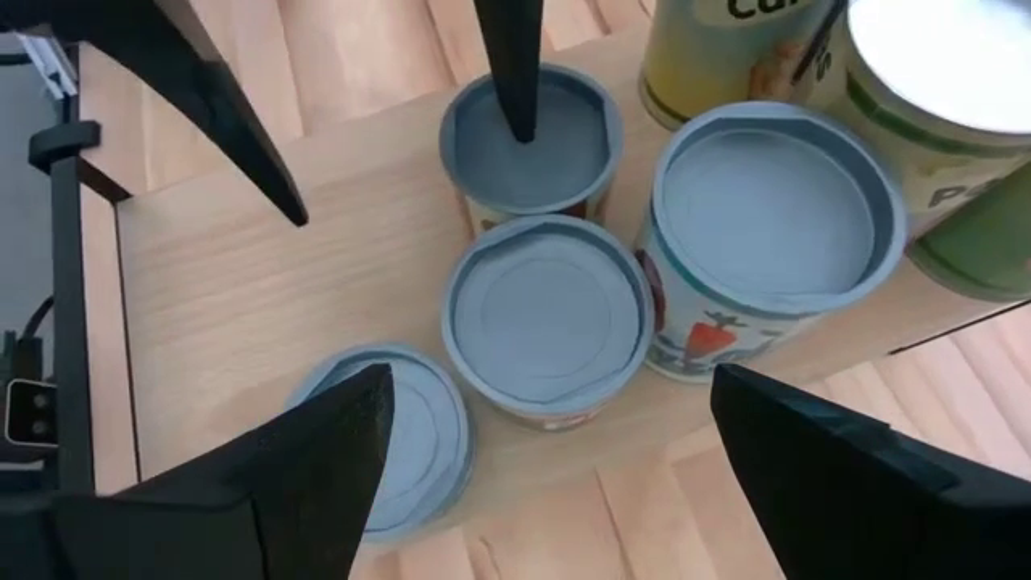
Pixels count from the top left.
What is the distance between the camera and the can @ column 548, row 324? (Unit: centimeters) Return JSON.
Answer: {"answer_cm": 16}
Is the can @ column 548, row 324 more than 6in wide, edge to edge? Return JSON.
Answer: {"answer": false}
